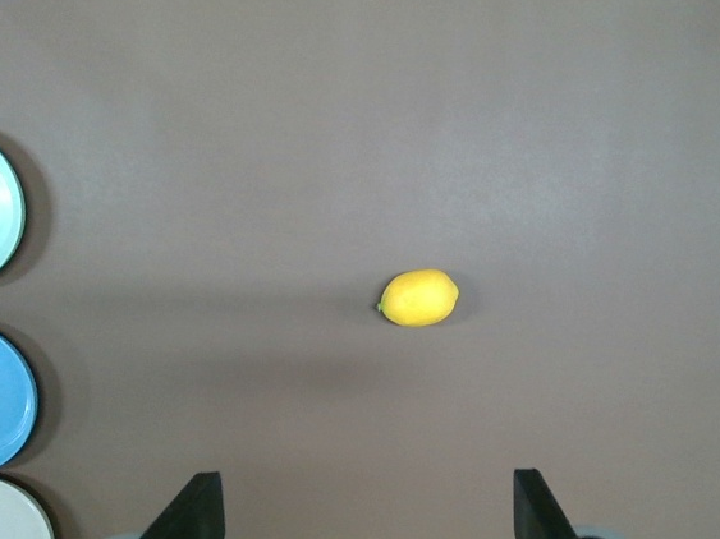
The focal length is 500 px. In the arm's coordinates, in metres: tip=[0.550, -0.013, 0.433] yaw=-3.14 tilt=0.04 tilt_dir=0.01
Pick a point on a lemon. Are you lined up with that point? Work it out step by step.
Lemon: pixel (420, 298)
Going straight down, the gripper lands at: (403, 311)
Offset right in the picture ≈ 0.018 m
Offset up in the picture ≈ 0.015 m
Picture right, in the arm's axes = (cos(yaw), sin(yaw)) = (cos(-3.14), sin(-3.14)) = (-1.000, -0.002)
Picture up, in the arm's axes = (-sin(yaw), cos(yaw)) = (0.002, -1.000)
Move = offset right × picture right + offset up × picture up = 0.018 × (-1.000, -0.002) + 0.015 × (0.002, -1.000) = (-0.018, -0.015) m
Goal = tip + move = (0.550, -0.013) + (-0.018, -0.015) = (0.532, -0.028) m
Length of the move = √((-0.018)² + (-0.015)²) = 0.023 m
Lined up (within 0.02 m)? 0.023 ≥ 0.02, so no
